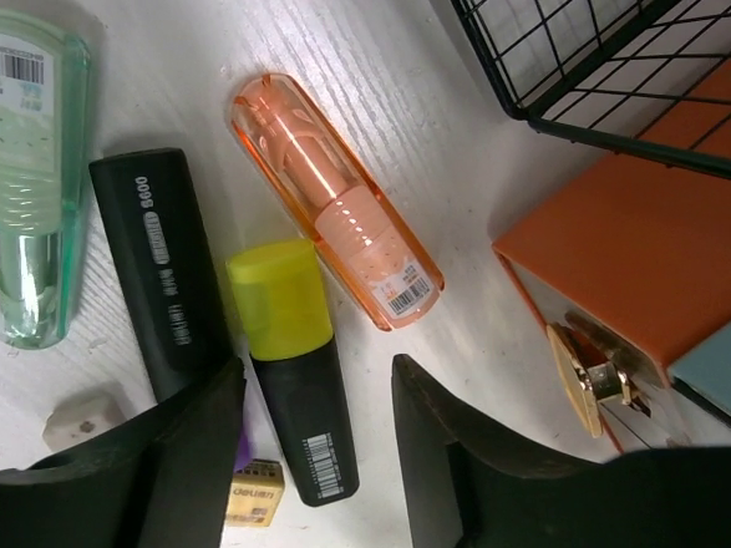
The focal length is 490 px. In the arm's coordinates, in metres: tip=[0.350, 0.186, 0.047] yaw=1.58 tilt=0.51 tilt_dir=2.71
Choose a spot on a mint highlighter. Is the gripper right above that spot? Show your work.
Mint highlighter: pixel (21, 71)
Spot straight below the gripper: (314, 358)
Error right in the image ≈ -0.063 m
Error up in the image ≈ 0.082 m
Image right, in the arm's axes = (cos(yaw), sin(yaw)) = (cos(1.58), sin(1.58)) = (-0.009, 1.000)
Image up, in the arm's axes = (-sin(yaw), cos(yaw)) = (-1.000, -0.009)
Move = error right * image right + error up * image up = -0.063 * (-0.009, 1.000) + 0.082 * (-1.000, -0.009) = (-0.081, -0.064) m
Target = tip + move = (0.350, 0.186) + (-0.081, -0.064) = (0.269, 0.122) m
Length of the move = sqrt((-0.081)^2 + (-0.064)^2) = 0.103 m
Lined up (within 0.02 m)? 0.103 >= 0.02, so no
